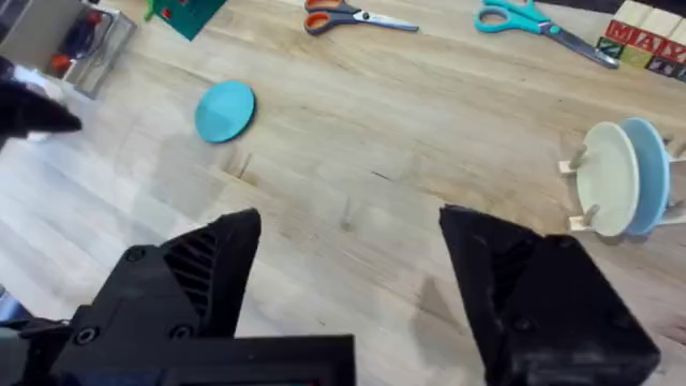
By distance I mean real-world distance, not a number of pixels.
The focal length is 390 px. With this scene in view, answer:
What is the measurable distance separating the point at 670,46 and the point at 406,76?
306 millimetres

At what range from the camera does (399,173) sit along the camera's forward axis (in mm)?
536

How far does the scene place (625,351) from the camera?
0.098 metres

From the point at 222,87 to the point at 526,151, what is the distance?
19.60 inches

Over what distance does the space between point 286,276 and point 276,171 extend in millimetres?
161

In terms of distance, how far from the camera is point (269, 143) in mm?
620

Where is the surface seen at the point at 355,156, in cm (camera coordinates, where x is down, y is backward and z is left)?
(-4.5, -56.5, -1.1)

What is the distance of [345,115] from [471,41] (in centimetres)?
20.9

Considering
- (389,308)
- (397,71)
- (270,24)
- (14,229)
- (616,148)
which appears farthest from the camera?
(14,229)

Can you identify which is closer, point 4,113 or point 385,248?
point 4,113

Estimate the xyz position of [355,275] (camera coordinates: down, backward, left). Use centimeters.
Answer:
(11.4, -51.2, -1.0)

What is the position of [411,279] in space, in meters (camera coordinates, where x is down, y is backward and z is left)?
(0.115, -0.489, -0.079)

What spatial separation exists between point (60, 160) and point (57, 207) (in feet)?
0.328

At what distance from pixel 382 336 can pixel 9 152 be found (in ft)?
2.836

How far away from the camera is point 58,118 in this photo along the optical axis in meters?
0.396

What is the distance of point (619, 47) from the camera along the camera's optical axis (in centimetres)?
47.5

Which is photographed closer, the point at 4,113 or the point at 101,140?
the point at 4,113

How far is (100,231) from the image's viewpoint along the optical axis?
676 millimetres

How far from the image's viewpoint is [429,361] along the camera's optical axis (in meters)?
0.454

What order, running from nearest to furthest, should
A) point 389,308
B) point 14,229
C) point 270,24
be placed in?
point 389,308
point 270,24
point 14,229

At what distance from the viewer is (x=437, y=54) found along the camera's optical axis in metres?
0.574

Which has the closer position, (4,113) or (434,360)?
(4,113)

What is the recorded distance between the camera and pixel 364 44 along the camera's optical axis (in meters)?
0.621
